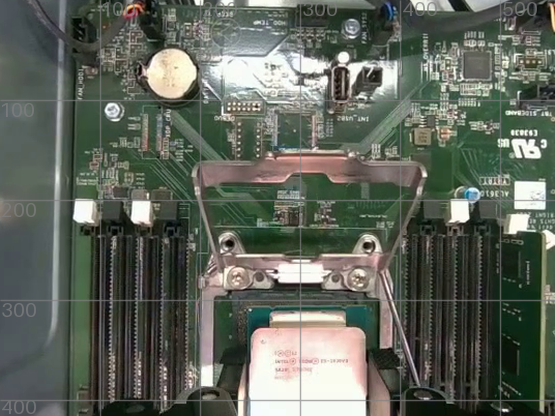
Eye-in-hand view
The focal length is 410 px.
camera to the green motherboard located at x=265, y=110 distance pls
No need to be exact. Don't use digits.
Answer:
seven inches
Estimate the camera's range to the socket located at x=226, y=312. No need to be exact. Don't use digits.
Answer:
six inches
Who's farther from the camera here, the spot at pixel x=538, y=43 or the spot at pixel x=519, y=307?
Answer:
the spot at pixel x=538, y=43
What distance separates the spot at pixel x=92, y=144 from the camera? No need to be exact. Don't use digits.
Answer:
seven inches
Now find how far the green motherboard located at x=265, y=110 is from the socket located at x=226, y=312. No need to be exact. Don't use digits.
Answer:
three inches
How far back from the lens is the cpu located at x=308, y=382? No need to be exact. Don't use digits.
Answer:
six inches
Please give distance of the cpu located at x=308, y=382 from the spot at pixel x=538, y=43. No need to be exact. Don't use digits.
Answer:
six inches
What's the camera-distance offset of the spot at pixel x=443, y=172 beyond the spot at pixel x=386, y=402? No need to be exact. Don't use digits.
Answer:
two inches
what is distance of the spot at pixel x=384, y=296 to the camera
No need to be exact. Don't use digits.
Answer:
six inches
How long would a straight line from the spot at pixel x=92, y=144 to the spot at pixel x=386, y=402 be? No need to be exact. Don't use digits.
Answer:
six inches
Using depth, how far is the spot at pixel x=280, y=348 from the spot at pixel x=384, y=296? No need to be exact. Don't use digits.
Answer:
two inches
